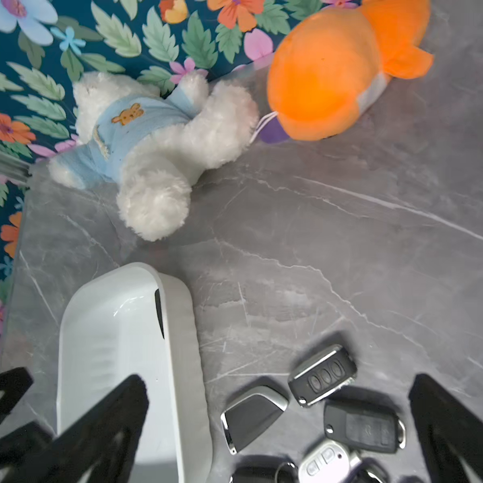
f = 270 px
Prompt: If the image were rotated 90 degrees clockwise, would the white plush bear be above or below the car key at (327, 371)?
Response: above

Prompt: Pulling a string tight with the white plush bear as the anchor and the car key at (327, 371) as the far end, which way does it stretch in the image, right or left?
Response: right

